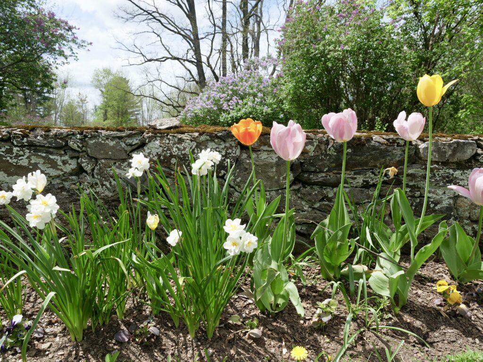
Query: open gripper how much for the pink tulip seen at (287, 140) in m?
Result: Approx. 0.062 m.
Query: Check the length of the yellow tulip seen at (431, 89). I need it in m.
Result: Approx. 0.082 m.
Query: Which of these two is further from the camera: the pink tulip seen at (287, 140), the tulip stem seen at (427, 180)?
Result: The tulip stem.
